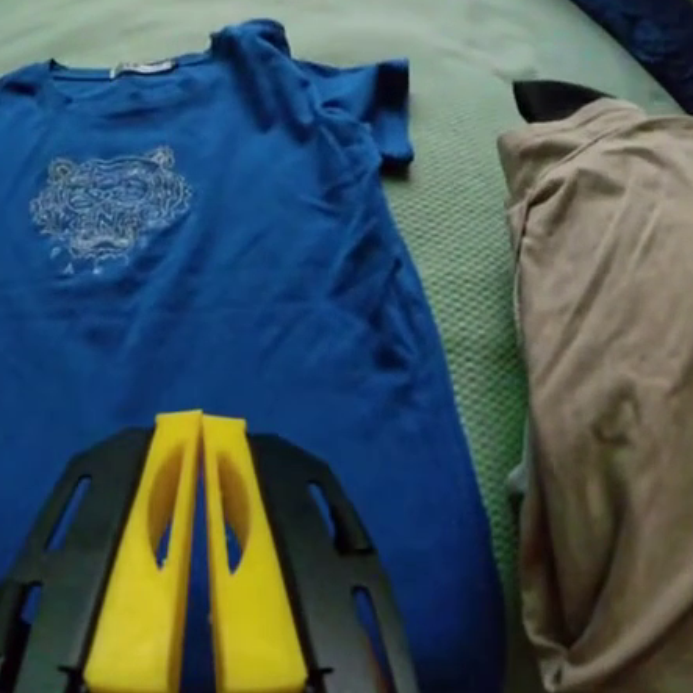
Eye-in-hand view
which nearer the blue t-shirt at (141, 301) vs pixel (441, 241)	the blue t-shirt at (141, 301)
est. distance pixel (144, 50) to the blue t-shirt at (141, 301)	37.7cm
closer one (pixel (287, 384), pixel (129, 43))	pixel (287, 384)
